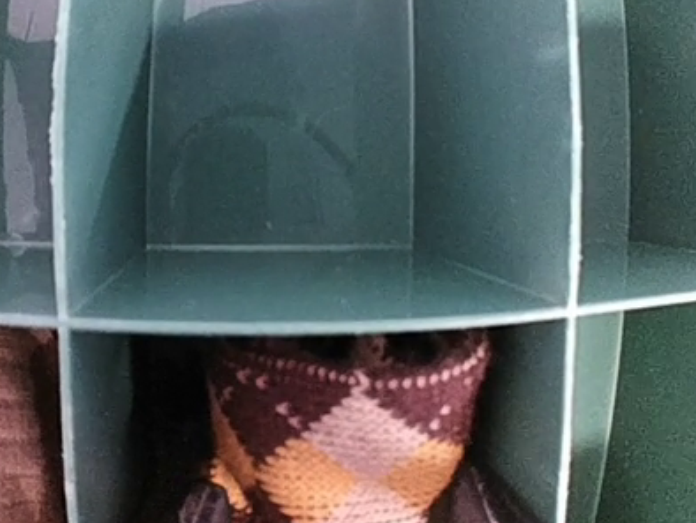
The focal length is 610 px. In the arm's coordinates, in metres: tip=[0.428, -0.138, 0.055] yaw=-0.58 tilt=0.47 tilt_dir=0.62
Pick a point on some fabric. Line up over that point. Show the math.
Fabric: at (338, 451)
Spot straight below the gripper: (339, 497)
Error right in the image ≈ -0.003 m
Error up in the image ≈ 0.015 m
Image right, in the arm's axes = (cos(yaw), sin(yaw)) = (cos(-0.58), sin(-0.58)) = (0.836, -0.548)
Image up, in the arm's axes = (-sin(yaw), cos(yaw)) = (0.548, 0.836)
Move = error right × image right + error up × image up = -0.003 × (0.836, -0.548) + 0.015 × (0.548, 0.836) = (0.006, 0.014) m
Target = tip + move = (0.428, -0.138) + (0.006, 0.014) = (0.434, -0.124) m
Length of the move = √(0.006² + 0.014²) = 0.015 m
Lined up before moving (within 0.02 m)? 0.015 < 0.02, so yes
